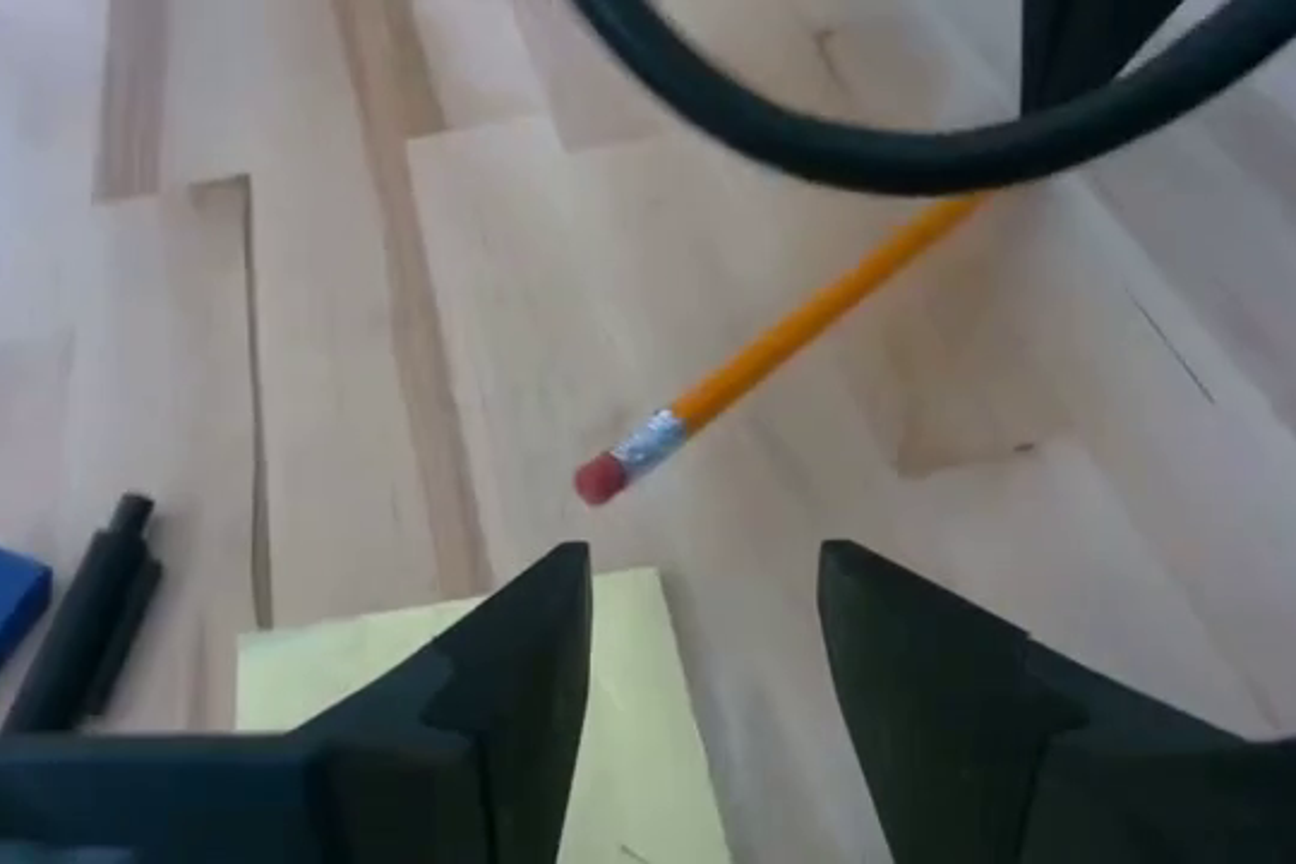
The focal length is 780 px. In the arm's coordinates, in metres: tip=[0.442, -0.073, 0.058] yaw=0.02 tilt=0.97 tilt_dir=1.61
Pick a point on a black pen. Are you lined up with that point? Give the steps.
Black pen: at (90, 613)
Going straight down, the gripper lands at: (698, 673)
Gap right in the picture ≈ -0.115 m
Gap up in the picture ≈ 0.010 m
Picture right, in the arm's axes = (cos(yaw), sin(yaw)) = (cos(0.02), sin(0.02)) = (1.000, 0.020)
Picture up, in the arm's axes = (-sin(yaw), cos(yaw)) = (-0.020, 1.000)
Move = gap right × picture right + gap up × picture up = -0.115 × (1.000, 0.020) + 0.010 × (-0.020, 1.000) = (-0.115, 0.008) m
Goal = tip + move = (0.442, -0.073) + (-0.115, 0.008) = (0.327, -0.065) m
Distance to move = √((-0.115)² + 0.008²) = 0.115 m
Lined up (within 0.02 m)? 0.115 ≥ 0.02, so no
